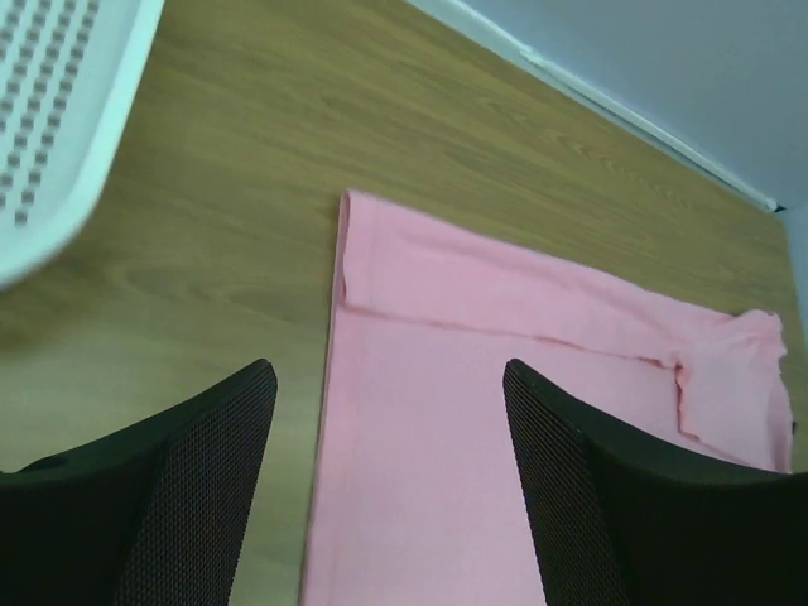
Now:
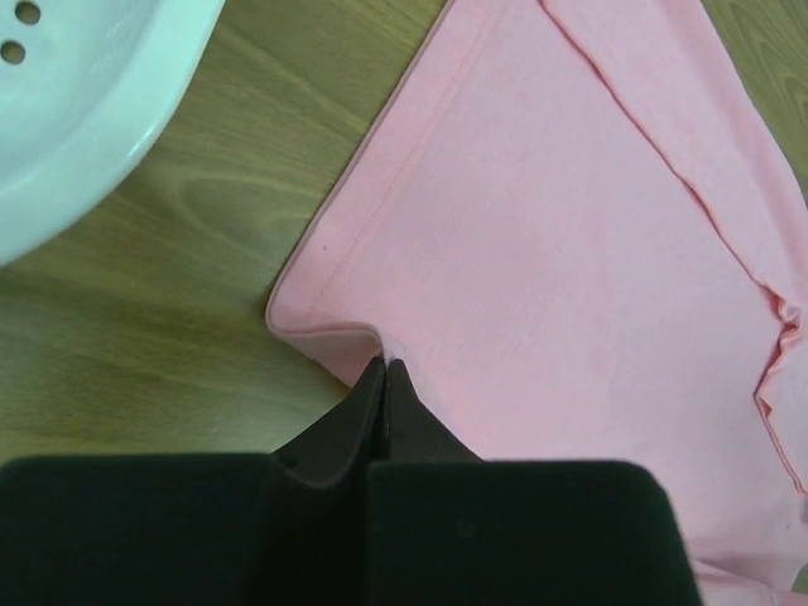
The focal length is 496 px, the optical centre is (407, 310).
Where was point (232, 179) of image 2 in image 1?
[154, 265]
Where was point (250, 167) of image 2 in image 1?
[165, 256]
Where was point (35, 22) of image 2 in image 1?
[32, 202]
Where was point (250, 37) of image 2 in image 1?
[154, 186]
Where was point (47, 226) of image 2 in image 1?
[44, 249]
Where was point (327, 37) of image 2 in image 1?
[201, 177]
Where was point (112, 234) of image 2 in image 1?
[83, 306]
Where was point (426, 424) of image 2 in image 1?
on the gripper
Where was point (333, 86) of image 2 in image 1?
[211, 203]
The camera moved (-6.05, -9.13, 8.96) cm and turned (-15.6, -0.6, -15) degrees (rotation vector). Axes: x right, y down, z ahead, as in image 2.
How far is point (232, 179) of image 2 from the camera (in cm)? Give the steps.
Same point in image 1: (154, 265)
Lens distortion: small
With the camera's turn undone = (154, 265) rotated by (15.6, 0.6, 15) degrees = (180, 53)
Disparity in y = 53 − 179 = -126 px
Pixels from centre = 53 − 310 = -257 px
Depth = (focal length × move down − pixels from centre × move ahead) / disparity = (496 × (-9.13) − (-257) × 8.96) / (-126) = (-4528.48 − (-2302.72)) / (-126) = -2225.76 / (-126) = 17.7 cm
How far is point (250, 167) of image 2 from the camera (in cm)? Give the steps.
Same point in image 1: (165, 256)
Lens distortion: small
With the camera's turn undone = (165, 256) rotated by (15.6, 0.6, 15) degrees = (193, 46)
Disparity in y = 46 − 167 = -121 px
Pixels from centre = 46 − 310 = -264 px
Depth = (focal length × move down − pixels from centre × move ahead) / disparity = (496 × (-9.13) − (-264) × 8.96) / (-121) = (-4528.48 − (-2365.44)) / (-121) = -2163.04 / (-121) = 17.9 cm
